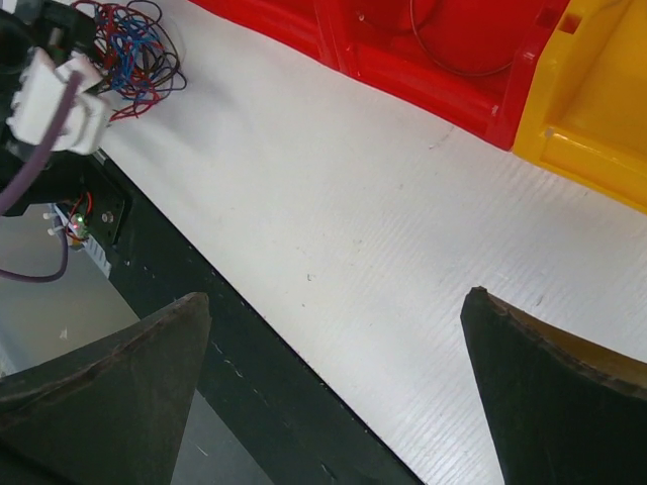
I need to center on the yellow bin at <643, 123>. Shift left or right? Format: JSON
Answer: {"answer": "right"}
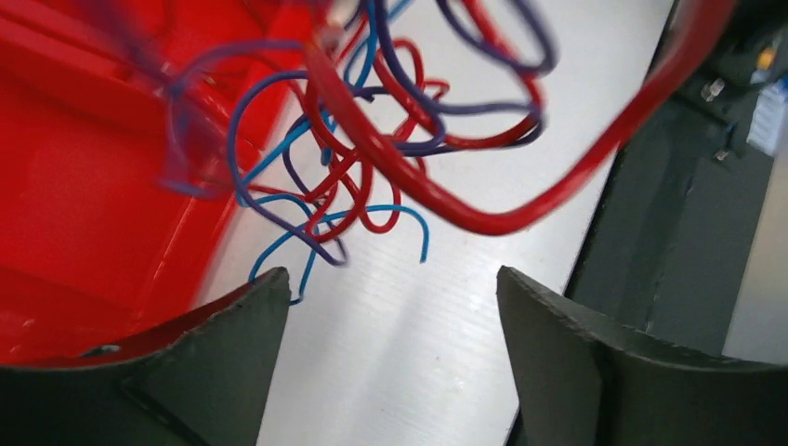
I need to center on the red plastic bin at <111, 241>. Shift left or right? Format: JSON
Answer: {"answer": "left"}
